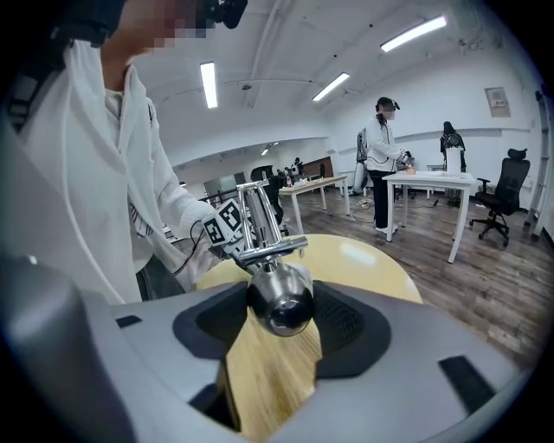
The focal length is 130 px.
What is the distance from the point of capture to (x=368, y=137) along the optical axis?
1200 mm

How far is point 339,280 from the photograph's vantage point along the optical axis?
26.8cm

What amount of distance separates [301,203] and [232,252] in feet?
13.345

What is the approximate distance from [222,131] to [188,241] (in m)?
3.401

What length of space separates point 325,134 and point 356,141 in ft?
4.270

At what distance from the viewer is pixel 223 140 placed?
135.66 inches

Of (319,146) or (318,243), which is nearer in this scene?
(318,243)

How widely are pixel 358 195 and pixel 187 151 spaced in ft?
17.303

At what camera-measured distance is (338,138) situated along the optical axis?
4.230 meters

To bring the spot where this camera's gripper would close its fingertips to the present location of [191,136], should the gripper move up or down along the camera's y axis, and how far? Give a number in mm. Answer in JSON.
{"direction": "up", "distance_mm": 2450}

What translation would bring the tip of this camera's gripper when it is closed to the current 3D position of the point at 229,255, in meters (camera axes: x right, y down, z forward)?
(-0.100, 0.033, 0.171)

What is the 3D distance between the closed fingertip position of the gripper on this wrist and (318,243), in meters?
0.381

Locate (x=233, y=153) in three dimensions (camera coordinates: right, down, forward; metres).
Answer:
(-1.772, -2.580, 4.788)

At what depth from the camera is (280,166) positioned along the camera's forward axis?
566.6 centimetres

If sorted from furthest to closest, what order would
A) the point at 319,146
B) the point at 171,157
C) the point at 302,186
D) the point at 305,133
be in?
the point at 319,146, the point at 305,133, the point at 171,157, the point at 302,186

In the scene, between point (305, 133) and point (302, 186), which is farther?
point (305, 133)

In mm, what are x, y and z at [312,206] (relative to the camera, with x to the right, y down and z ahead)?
(980, -323, 3614)

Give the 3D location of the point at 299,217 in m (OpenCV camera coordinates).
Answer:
(0.343, -0.002, 2.047)

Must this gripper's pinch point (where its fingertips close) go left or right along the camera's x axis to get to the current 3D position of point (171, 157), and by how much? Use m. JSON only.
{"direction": "left", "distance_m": 3.104}

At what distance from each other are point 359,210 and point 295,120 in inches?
148.74

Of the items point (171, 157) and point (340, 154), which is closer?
point (171, 157)

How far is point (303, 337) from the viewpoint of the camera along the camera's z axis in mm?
169

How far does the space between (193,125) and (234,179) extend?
250.5cm

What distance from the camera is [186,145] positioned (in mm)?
3094

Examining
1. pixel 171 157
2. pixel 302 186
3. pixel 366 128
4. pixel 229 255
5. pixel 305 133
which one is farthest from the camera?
pixel 305 133

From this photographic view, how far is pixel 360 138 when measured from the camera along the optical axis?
4.575 feet

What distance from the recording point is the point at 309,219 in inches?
108.75
